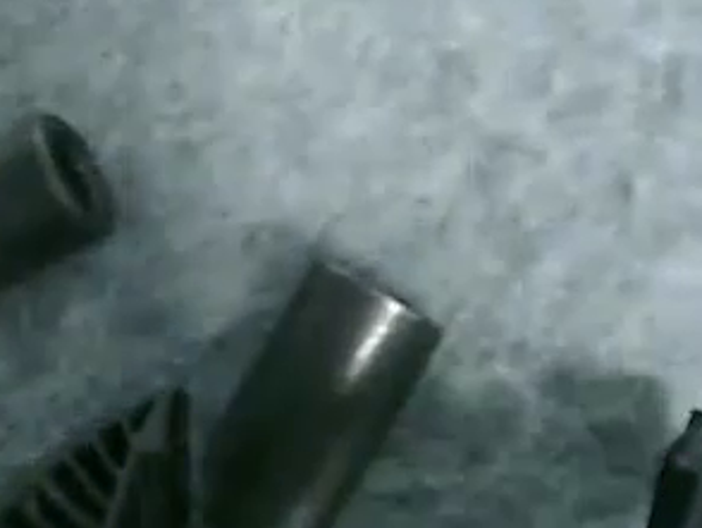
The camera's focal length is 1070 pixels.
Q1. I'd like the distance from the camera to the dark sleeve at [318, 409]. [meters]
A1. 0.121 meters.

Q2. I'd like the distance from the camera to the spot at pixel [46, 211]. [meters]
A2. 0.128 meters.

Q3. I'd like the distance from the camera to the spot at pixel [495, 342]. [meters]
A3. 0.130 meters.

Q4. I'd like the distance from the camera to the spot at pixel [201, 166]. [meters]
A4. 0.140 meters.

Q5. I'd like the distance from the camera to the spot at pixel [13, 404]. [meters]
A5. 0.141 meters.

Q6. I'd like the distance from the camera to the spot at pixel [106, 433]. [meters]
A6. 0.112 meters.

